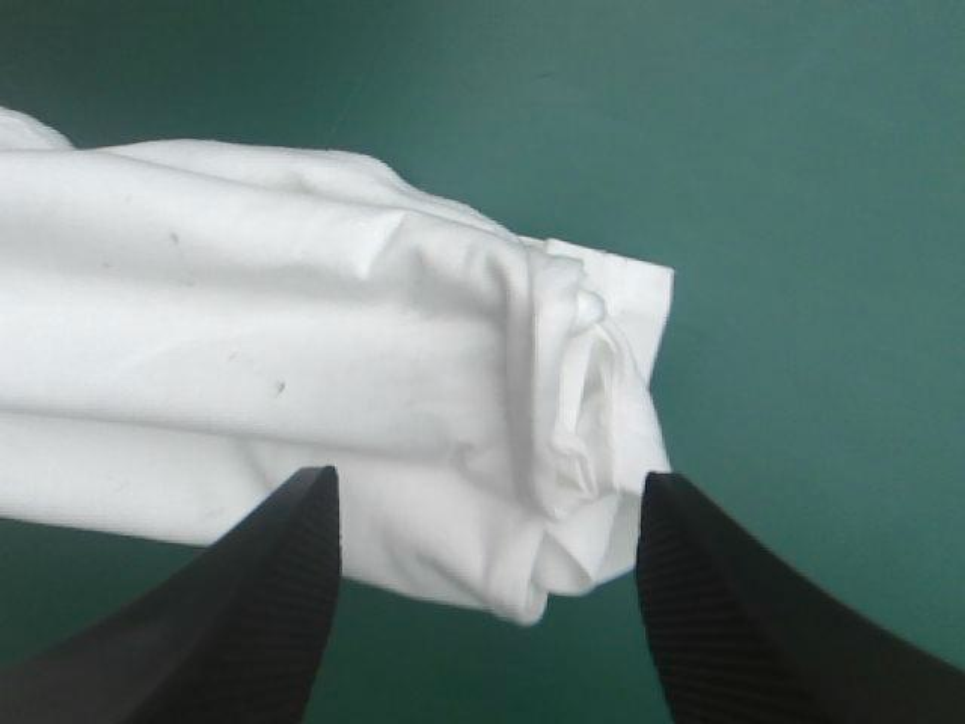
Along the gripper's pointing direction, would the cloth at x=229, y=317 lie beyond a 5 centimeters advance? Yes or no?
yes
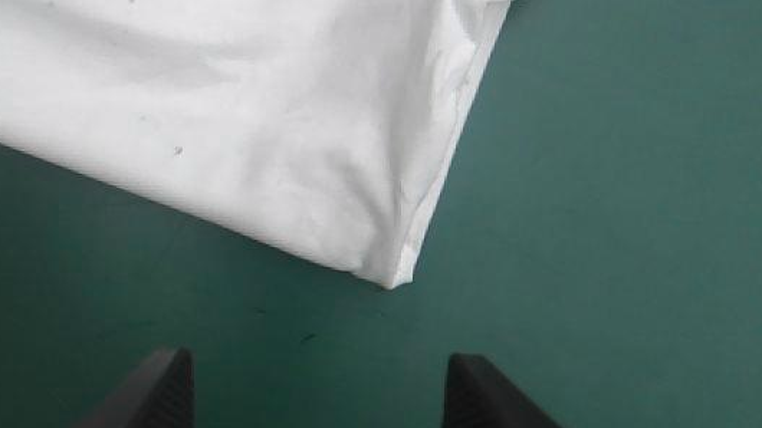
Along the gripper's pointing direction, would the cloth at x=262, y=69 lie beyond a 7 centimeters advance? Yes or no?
yes
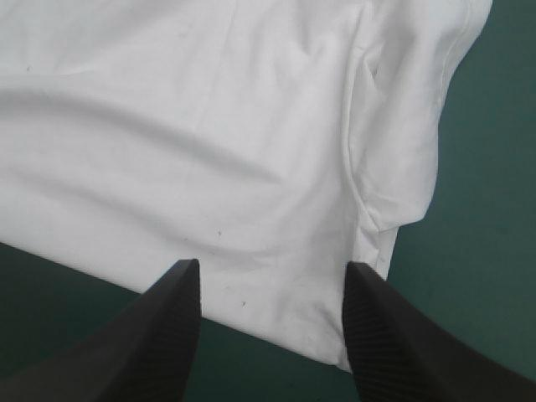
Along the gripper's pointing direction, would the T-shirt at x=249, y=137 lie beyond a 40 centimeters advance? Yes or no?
no
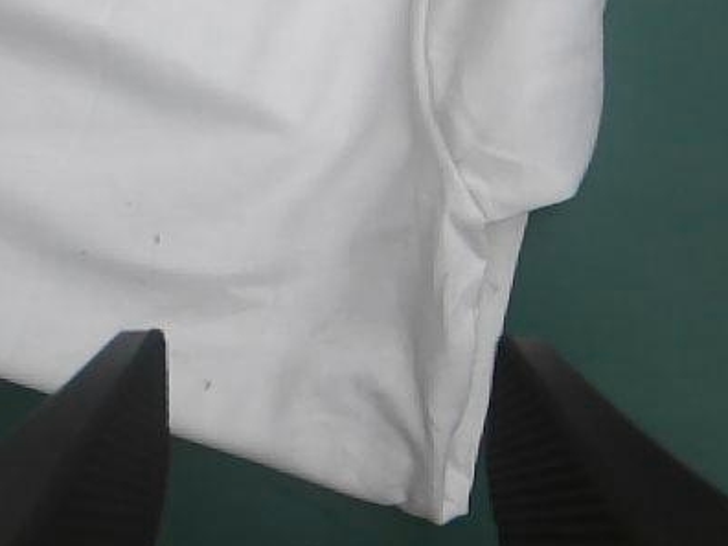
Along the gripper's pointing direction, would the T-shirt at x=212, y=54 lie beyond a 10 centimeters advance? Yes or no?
yes
